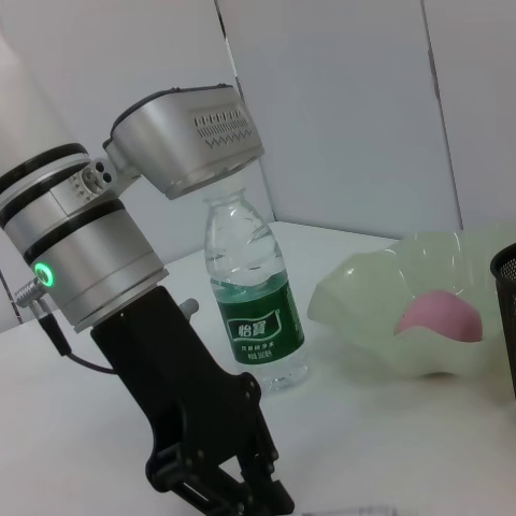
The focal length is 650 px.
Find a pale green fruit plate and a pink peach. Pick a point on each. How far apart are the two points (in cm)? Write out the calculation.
Pale green fruit plate: pixel (376, 313), depth: about 56.9 cm
Pink peach: pixel (439, 317), depth: about 46.4 cm
Offset in the image plane: about 3.2 cm
Depth offset = 56.9 - 46.4 = 10.5 cm
Straight-line distance = sqrt(offset in the image plane^2 + depth offset^2) = sqrt(3.2^2 + 10.5^2) = 11.0 cm
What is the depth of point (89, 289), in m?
0.303
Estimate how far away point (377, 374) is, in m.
0.499
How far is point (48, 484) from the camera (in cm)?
46.9
